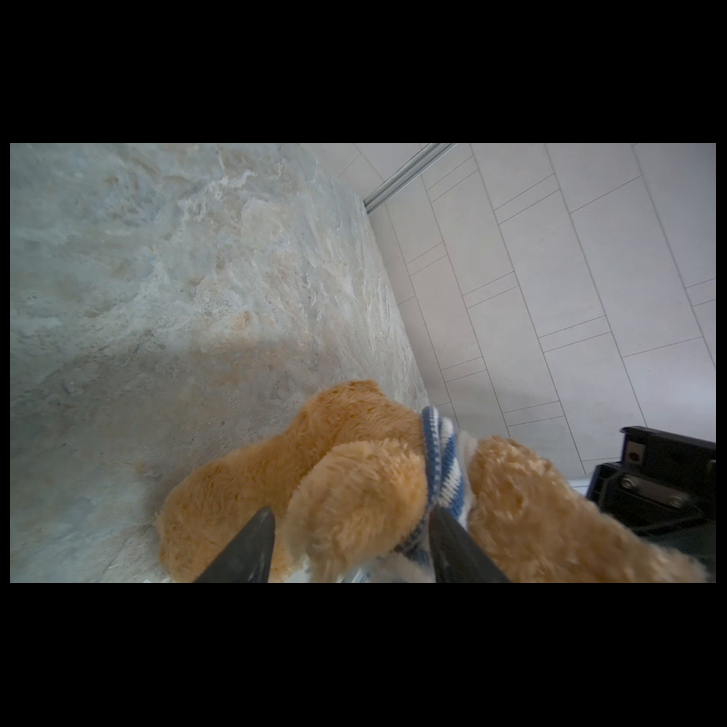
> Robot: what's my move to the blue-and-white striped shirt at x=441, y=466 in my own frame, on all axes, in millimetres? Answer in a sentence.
For the tool tip to get to the blue-and-white striped shirt at x=441, y=466, move it 43 millimetres to the right, 1 millimetre up and 24 millimetres forward.
